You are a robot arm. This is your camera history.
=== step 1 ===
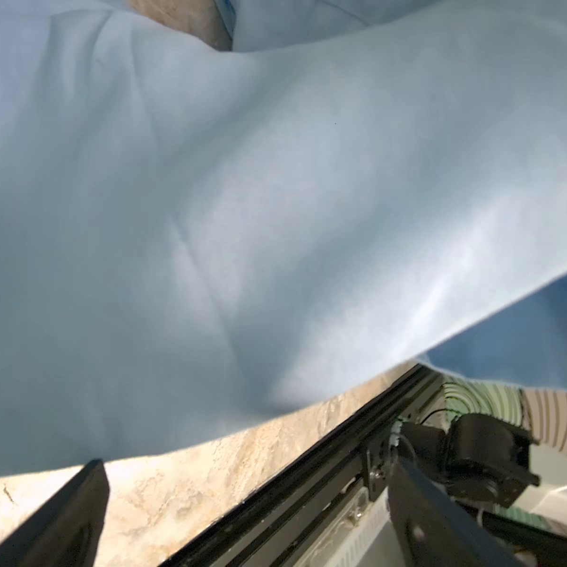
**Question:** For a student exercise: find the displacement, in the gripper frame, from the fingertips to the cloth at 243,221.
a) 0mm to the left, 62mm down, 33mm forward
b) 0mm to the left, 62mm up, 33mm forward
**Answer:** b)

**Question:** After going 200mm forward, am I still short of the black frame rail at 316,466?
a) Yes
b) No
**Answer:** b)

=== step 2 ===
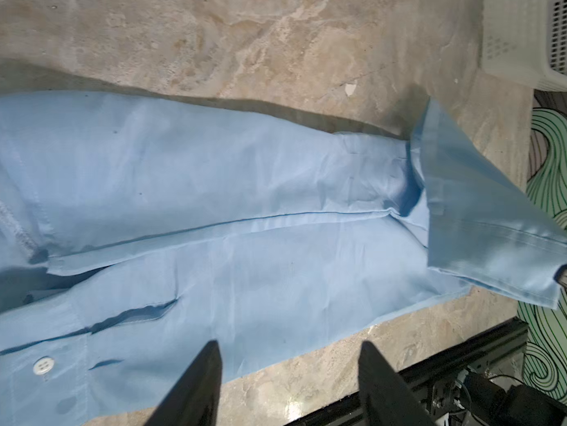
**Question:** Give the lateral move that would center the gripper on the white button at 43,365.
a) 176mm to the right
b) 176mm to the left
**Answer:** b)

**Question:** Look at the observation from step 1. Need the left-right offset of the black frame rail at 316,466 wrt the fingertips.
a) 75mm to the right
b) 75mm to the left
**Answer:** a)

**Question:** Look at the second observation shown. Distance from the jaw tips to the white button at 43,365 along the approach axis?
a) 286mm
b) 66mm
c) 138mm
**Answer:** b)

